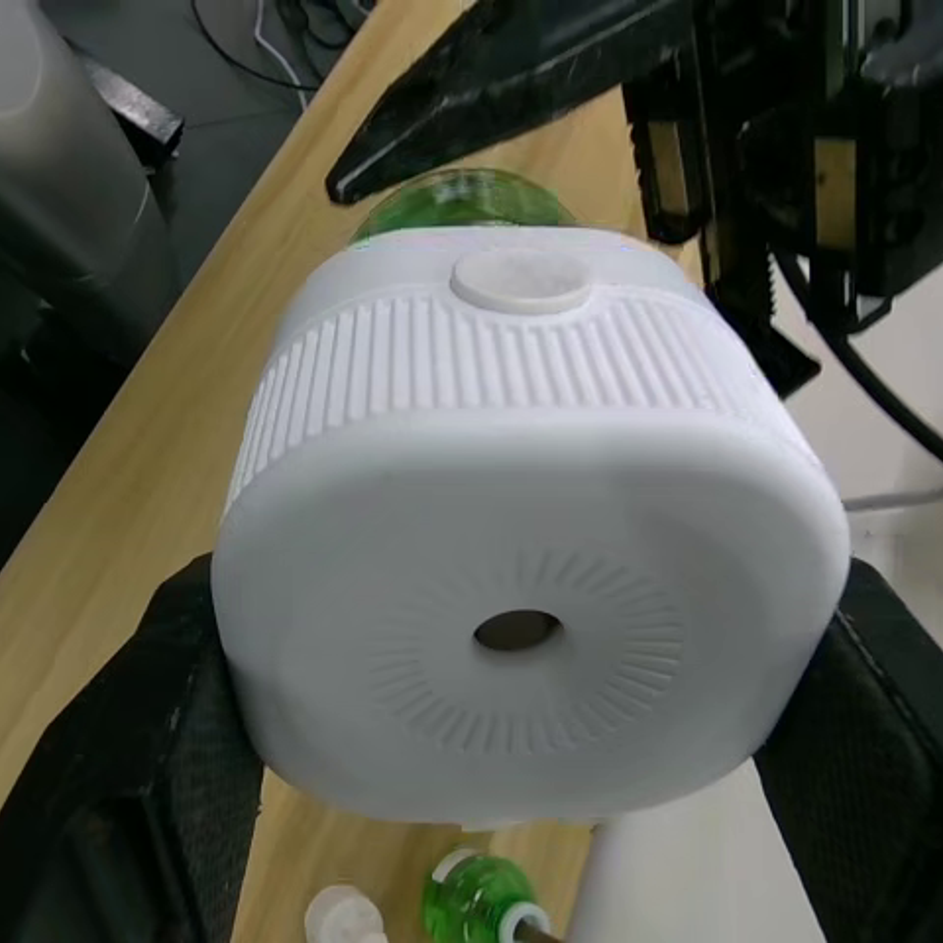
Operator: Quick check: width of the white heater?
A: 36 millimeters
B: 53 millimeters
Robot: B
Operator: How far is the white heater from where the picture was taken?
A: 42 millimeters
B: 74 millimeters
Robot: B
